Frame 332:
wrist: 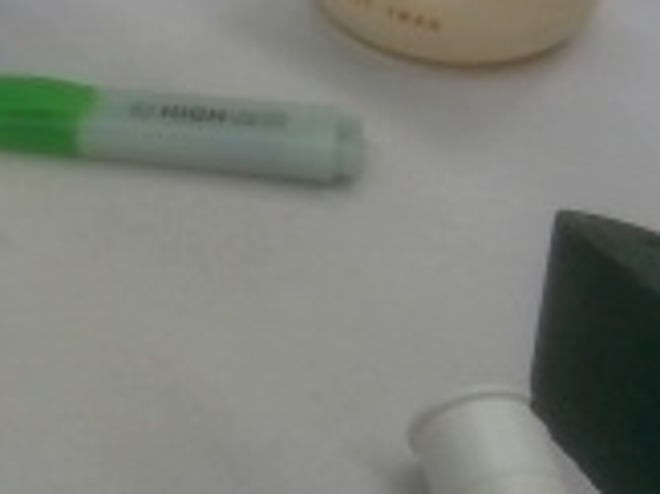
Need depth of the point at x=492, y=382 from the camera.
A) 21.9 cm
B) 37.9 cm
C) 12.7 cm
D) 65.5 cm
A
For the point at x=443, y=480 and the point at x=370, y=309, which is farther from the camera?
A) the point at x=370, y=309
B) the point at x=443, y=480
A
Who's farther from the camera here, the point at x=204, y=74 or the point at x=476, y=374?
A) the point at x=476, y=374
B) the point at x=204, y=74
B
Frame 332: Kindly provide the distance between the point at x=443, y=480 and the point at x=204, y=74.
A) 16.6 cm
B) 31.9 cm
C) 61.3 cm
A
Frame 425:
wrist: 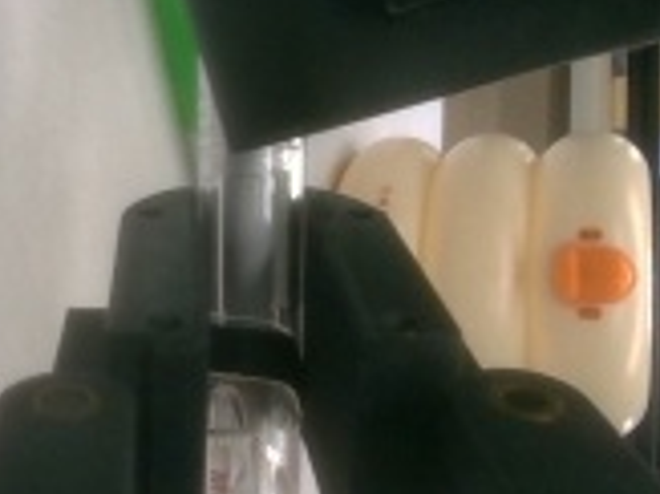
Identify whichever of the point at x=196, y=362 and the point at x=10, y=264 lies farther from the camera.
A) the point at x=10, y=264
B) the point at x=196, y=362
A
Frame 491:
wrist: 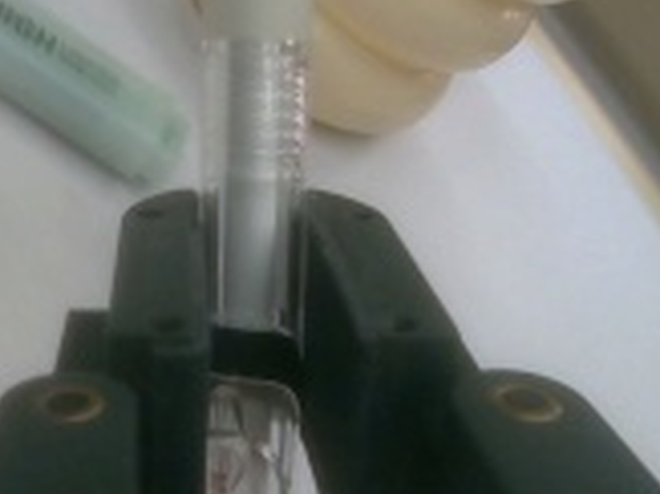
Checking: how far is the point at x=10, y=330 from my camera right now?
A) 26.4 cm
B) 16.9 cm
B
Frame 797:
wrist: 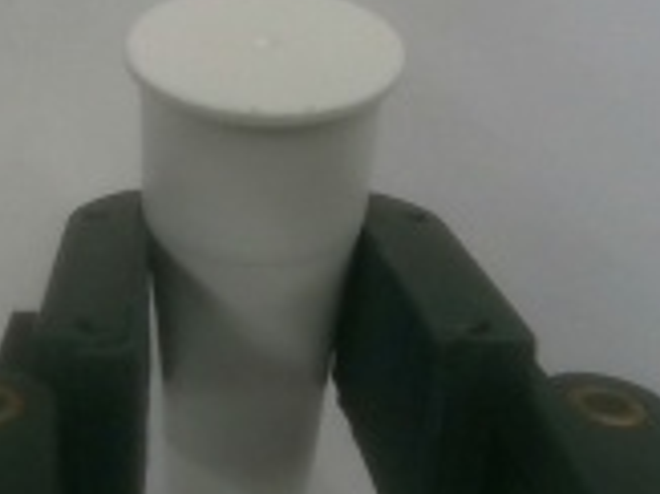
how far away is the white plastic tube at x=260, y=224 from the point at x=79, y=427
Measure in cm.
2.4 cm
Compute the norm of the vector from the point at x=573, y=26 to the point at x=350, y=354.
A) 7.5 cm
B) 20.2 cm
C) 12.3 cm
C
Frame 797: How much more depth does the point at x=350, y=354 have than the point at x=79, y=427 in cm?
2.5 cm
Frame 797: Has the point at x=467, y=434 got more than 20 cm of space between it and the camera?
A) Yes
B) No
B
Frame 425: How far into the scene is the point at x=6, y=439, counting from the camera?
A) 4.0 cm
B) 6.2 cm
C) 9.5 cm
B
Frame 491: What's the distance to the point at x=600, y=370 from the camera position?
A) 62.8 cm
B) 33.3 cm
B
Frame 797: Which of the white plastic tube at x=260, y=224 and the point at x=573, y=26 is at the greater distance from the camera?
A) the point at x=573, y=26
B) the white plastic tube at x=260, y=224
A
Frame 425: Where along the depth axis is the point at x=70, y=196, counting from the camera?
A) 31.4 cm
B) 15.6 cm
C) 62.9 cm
B
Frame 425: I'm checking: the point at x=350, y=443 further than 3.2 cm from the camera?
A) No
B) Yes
B
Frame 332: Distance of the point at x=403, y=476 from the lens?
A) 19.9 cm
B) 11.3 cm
A
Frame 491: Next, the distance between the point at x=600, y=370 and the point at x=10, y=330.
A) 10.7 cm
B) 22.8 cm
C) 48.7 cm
B
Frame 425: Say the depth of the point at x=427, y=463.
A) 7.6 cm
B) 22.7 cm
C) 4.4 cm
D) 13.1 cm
A
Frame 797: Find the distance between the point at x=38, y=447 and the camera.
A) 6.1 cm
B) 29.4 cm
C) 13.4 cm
A
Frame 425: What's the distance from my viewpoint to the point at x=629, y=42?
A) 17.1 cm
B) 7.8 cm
B
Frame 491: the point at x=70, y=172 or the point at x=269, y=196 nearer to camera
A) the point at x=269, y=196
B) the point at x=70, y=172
A
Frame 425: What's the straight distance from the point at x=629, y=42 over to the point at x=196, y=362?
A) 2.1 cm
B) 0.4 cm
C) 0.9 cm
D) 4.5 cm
D
